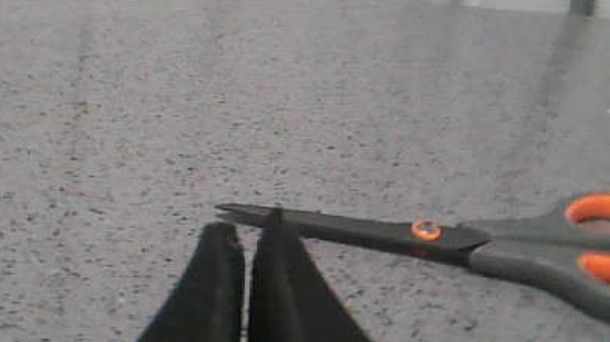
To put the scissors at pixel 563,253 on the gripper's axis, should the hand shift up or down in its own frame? Down.
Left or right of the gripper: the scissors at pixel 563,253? Right.
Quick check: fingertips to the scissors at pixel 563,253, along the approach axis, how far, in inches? 5.7 inches.
